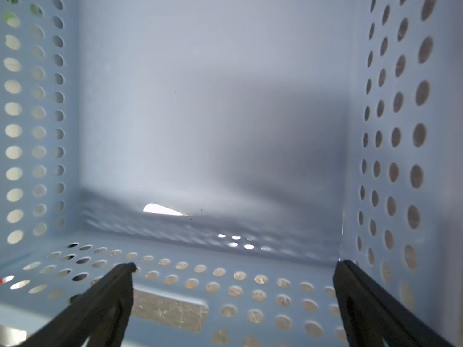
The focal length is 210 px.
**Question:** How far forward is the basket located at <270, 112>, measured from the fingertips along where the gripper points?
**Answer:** Approximately 0.093 metres.

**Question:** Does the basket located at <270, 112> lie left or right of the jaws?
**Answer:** Right.

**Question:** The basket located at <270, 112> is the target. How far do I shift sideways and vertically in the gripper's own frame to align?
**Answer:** Right 0.028 metres, up 0.050 metres.

